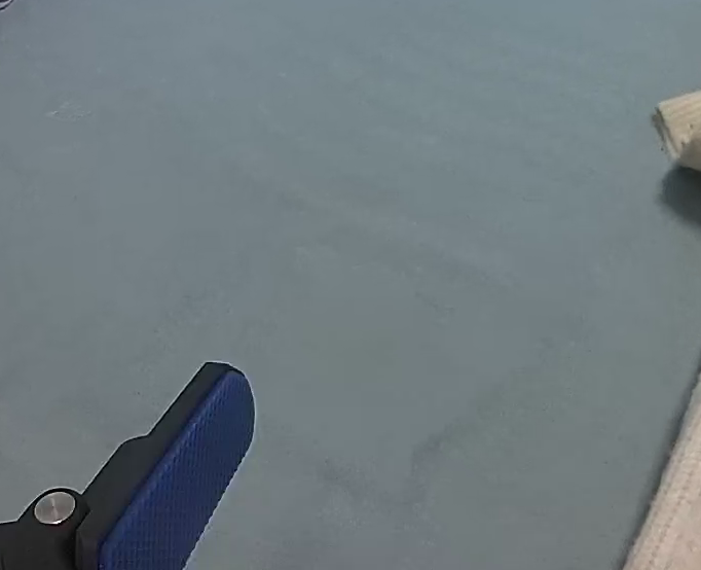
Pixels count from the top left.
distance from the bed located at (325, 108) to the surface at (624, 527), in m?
0.278
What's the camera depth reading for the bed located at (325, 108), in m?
0.369
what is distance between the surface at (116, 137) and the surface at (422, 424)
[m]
0.258
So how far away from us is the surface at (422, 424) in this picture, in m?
0.266
